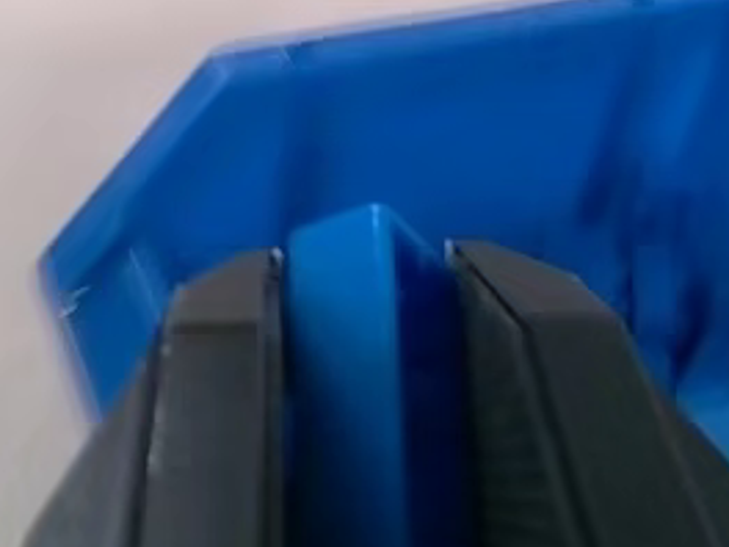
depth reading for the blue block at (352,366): 8cm.
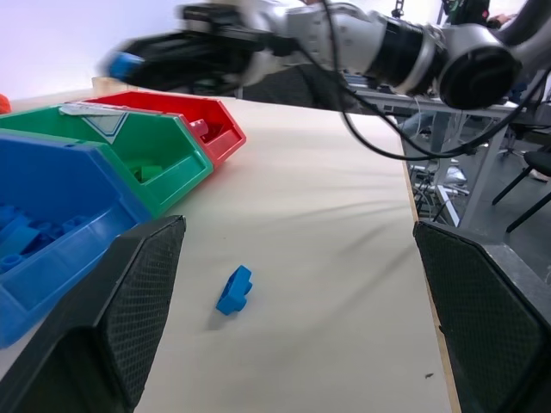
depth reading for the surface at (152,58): 24cm.
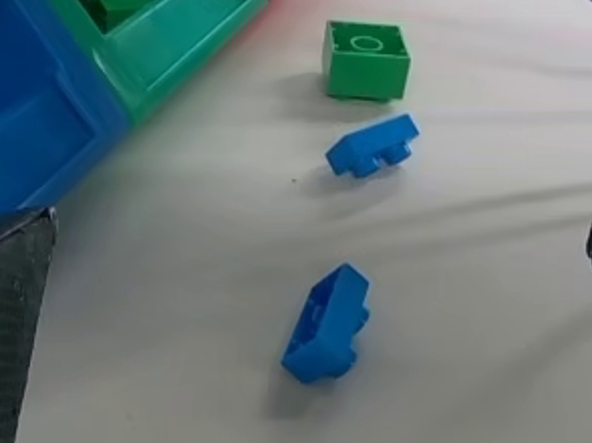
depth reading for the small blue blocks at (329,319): 21cm.
